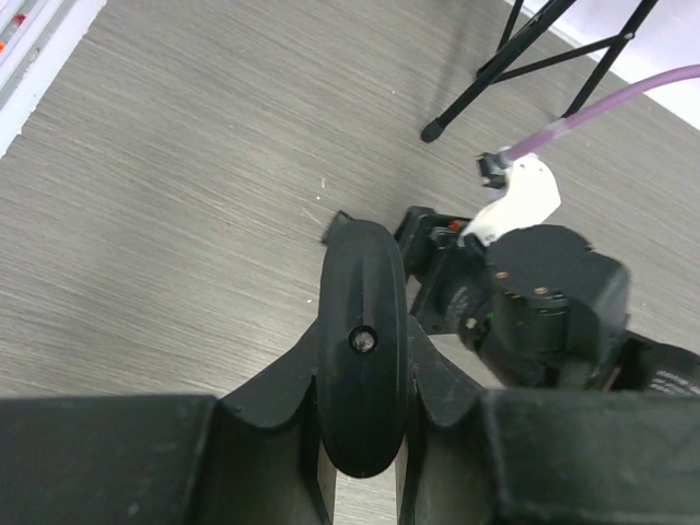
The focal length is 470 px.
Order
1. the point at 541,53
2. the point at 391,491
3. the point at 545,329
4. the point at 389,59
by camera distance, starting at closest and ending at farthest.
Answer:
the point at 545,329, the point at 391,491, the point at 389,59, the point at 541,53

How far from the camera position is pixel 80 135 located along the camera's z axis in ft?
1.33

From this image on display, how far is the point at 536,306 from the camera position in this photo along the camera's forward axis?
0.23m

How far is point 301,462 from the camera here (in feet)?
0.22

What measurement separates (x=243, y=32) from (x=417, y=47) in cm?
20.2

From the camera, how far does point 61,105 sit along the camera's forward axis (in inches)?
15.98

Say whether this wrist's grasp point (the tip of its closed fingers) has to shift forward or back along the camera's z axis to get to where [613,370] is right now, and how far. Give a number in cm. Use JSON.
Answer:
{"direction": "forward", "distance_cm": 12.2}

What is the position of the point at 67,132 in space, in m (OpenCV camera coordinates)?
(-0.235, -0.108, 0.403)

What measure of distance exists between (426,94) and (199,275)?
1.067ft

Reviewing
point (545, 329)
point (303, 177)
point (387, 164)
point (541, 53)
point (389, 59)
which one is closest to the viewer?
point (545, 329)

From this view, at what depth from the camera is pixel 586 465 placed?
0.03 metres

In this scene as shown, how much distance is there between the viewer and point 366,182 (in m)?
0.49

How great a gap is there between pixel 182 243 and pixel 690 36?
708 mm

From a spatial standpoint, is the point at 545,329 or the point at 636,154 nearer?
the point at 545,329

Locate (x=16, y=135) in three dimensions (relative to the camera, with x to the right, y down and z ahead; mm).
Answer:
(-267, -102, 390)

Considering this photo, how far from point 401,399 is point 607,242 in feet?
1.99

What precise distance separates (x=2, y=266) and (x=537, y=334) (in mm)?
382

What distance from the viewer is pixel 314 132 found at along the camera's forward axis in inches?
18.93

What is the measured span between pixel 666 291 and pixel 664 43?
35.0 cm

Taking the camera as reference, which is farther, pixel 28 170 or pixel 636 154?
pixel 636 154

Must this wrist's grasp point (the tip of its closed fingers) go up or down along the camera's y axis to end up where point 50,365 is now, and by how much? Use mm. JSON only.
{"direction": "down", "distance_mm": 59}

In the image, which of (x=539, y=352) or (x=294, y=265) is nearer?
(x=539, y=352)

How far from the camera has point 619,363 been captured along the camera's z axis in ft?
0.89

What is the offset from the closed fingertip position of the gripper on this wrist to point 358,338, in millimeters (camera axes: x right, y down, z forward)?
(-3, -6, -71)

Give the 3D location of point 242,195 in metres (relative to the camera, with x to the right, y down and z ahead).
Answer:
(-0.099, -0.062, 0.441)

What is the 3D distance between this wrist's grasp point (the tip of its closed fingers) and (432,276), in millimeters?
198

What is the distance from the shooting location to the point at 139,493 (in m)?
0.03
